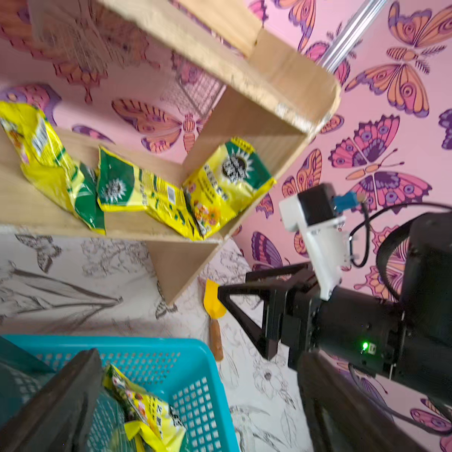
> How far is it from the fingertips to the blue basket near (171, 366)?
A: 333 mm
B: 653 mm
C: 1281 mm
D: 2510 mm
A
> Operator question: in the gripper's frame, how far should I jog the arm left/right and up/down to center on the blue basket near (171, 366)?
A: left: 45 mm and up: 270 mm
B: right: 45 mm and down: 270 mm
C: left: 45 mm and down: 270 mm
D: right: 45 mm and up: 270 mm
C
